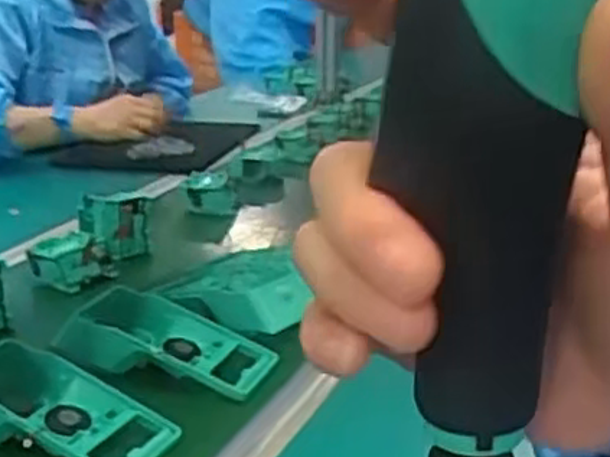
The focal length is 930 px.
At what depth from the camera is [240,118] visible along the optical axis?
1799mm

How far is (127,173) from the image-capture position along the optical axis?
4.779 feet

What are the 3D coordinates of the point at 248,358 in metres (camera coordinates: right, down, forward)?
(-0.050, 0.115, 0.818)

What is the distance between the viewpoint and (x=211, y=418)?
754mm

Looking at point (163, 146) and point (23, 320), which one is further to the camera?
point (163, 146)

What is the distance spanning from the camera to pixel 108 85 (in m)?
1.595

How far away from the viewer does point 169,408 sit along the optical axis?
2.427 ft

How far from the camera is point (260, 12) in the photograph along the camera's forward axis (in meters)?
2.807

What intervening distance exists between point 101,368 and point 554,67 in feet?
2.269

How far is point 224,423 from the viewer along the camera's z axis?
75.9 centimetres

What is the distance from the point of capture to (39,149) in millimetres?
1442

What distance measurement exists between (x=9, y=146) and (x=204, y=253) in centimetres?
43.3

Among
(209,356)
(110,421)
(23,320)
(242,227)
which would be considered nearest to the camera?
(110,421)

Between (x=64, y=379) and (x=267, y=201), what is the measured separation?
0.662 metres

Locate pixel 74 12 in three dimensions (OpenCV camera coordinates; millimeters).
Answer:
(-367, -344, 1521)

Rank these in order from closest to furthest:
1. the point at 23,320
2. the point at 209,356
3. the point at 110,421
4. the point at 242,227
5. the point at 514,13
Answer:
the point at 514,13
the point at 110,421
the point at 209,356
the point at 23,320
the point at 242,227

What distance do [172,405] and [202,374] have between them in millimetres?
46

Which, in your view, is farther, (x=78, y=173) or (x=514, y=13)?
(x=78, y=173)

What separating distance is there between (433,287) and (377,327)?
18mm

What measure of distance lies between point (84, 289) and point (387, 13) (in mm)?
838

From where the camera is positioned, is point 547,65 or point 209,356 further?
point 209,356

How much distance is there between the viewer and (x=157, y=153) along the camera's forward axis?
4.901 ft

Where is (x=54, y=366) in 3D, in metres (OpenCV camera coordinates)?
(-0.201, 0.111, 0.747)
